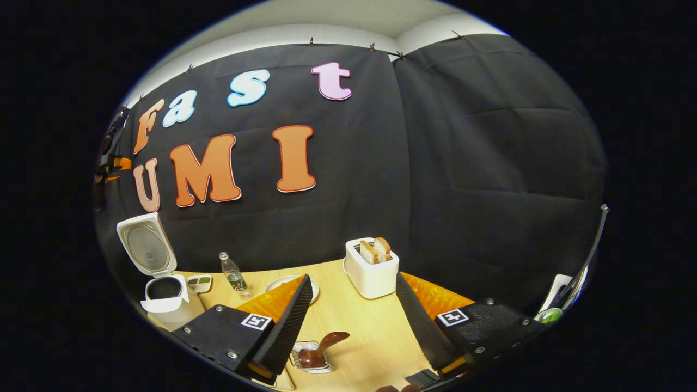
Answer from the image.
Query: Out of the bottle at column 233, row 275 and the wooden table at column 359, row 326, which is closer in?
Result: The wooden table
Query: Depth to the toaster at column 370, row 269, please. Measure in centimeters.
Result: Approximately 43.1 cm
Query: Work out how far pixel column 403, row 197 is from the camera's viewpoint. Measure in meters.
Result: Approximately 0.877 m
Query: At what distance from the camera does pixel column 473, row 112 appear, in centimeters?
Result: Approximately 49.9 cm
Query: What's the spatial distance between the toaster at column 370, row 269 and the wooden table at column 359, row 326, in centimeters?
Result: Approximately 19.2 cm
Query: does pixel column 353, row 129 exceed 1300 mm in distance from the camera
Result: No
